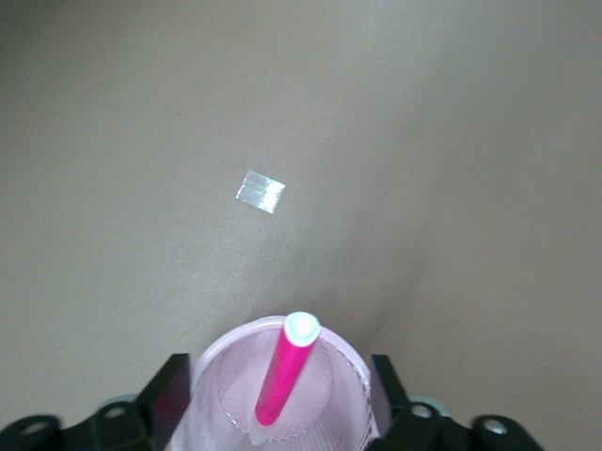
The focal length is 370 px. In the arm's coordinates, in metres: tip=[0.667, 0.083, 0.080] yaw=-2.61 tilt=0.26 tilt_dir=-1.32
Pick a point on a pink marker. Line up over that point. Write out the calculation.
Pink marker: pixel (281, 375)
Going straight down, the gripper lands at: (281, 367)
Error right in the image ≈ 0.001 m
Error up in the image ≈ 0.001 m
Image right, in the arm's axes = (cos(yaw), sin(yaw)) = (cos(-2.61), sin(-2.61)) = (-0.862, -0.507)
Image up, in the arm's axes = (-sin(yaw), cos(yaw)) = (0.507, -0.862)
Move = error right · image right + error up · image up = 0.001 · (-0.862, -0.507) + 0.001 · (0.507, -0.862) = (0.000, -0.001) m
Goal = tip + move = (0.667, 0.083) + (0.000, -0.001) = (0.667, 0.082) m
Distance to move = √(0.000² + (-0.001)²) = 0.001 m
Lined up already (within 0.02 m)? 0.001 < 0.02, so yes
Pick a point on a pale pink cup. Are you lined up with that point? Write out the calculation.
Pale pink cup: pixel (218, 381)
Going straight down, the gripper lands at: (281, 367)
Error right in the image ≈ -0.035 m
Error up in the image ≈ -0.016 m
Image right, in the arm's axes = (cos(yaw), sin(yaw)) = (cos(-2.61), sin(-2.61)) = (-0.862, -0.507)
Image up, in the arm's axes = (-sin(yaw), cos(yaw)) = (0.507, -0.862)
Move = error right · image right + error up · image up = -0.035 · (-0.862, -0.507) + (-0.016) · (0.507, -0.862) = (0.022, 0.032) m
Goal = tip + move = (0.667, 0.083) + (0.022, 0.032) = (0.689, 0.115) m
Distance to move = √(0.022² + 0.032²) = 0.039 m
Lined up (within 0.02 m)? 0.039 ≥ 0.02, so no
